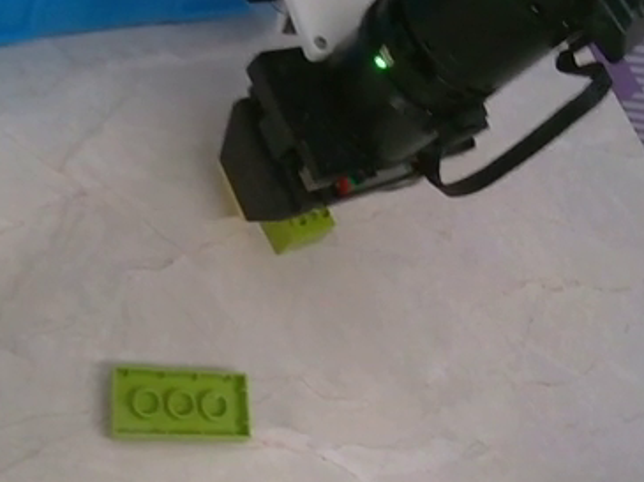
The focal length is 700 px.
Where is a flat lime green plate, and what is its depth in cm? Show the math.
Position in the image: (179, 403)
Endpoints: (109, 401), (249, 403)
Apparent size = sqrt((249 - 109)**2 + (403 - 401)**2) = 140 px
Physical size ~ 6.5 cm
Distance from the camera = focal length * physical size / apparent size = 700 * 6.5 / 140 = 32.5 cm
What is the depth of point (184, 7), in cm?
37.6
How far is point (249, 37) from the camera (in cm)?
43.2
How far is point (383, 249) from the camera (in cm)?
41.1
